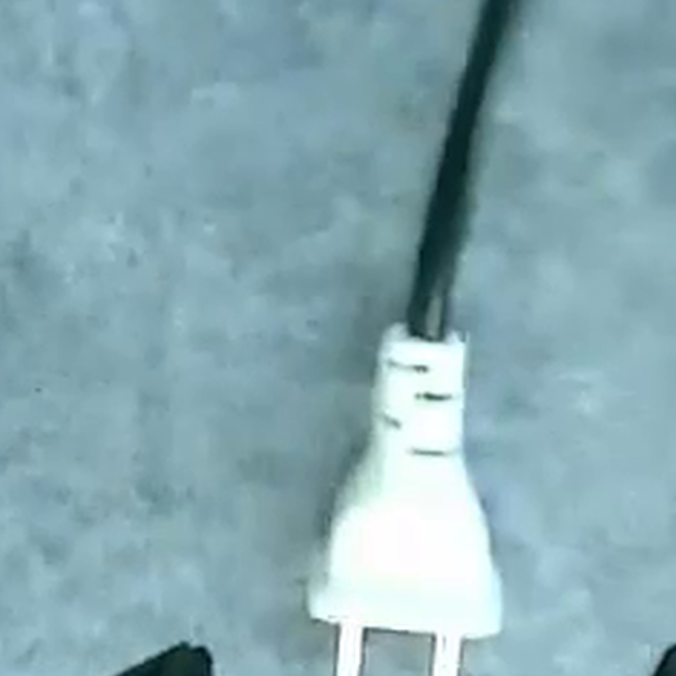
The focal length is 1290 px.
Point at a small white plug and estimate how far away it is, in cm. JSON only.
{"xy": [407, 562], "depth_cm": 17.1}
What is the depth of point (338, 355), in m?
0.16
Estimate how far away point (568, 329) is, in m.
0.16
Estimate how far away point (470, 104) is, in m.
0.15
